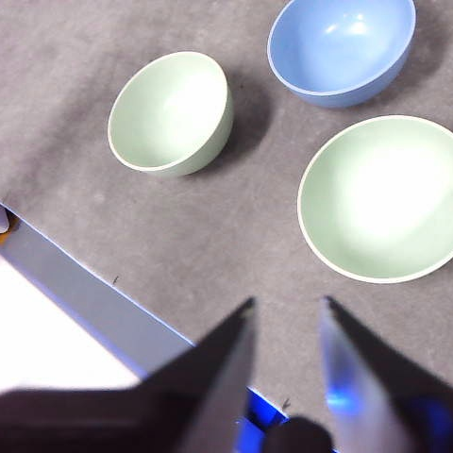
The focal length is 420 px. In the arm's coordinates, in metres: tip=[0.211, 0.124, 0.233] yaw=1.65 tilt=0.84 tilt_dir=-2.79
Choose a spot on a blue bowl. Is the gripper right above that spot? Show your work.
Blue bowl: pixel (342, 46)
Going straight down, the gripper lands at: (370, 374)
Gap right in the picture ≈ -0.006 m
Gap up in the picture ≈ 0.319 m
Picture right, in the arm's axes = (cos(yaw), sin(yaw)) = (cos(1.65), sin(1.65)) = (-0.079, 0.997)
Picture up, in the arm's axes = (-sin(yaw), cos(yaw)) = (-0.997, -0.079)
Move = gap right × picture right + gap up × picture up = -0.006 × (-0.079, 0.997) + 0.319 × (-0.997, -0.079) = (-0.318, -0.031) m
New position = tip + move = (0.211, 0.124) + (-0.318, -0.031) = (-0.107, 0.093) m
Distance to move = √((-0.318)² + (-0.031)²) = 0.320 m
Lined up (within 0.02 m)? 0.320 ≥ 0.02, so no
